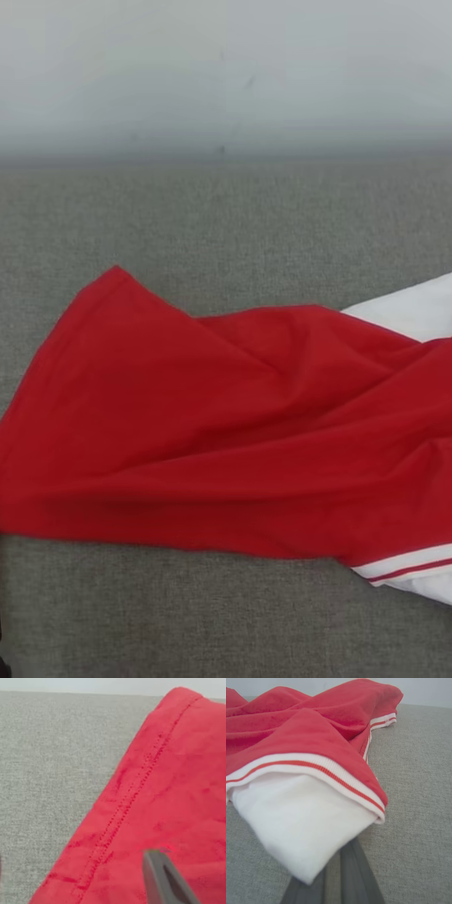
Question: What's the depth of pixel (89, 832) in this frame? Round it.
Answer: Its depth is about 18 centimeters.

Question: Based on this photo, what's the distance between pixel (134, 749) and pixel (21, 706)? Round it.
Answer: 16 centimeters or so.

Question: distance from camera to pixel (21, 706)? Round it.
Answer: 33 centimeters.

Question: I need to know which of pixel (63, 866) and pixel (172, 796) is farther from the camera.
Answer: It would be pixel (172, 796).

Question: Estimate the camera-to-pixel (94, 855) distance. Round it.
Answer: That's 17 centimeters.

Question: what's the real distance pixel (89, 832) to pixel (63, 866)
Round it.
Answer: Around 3 centimeters.

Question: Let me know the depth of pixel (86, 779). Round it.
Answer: 23 centimeters or so.

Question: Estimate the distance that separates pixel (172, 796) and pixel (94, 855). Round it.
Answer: I get 6 centimeters.

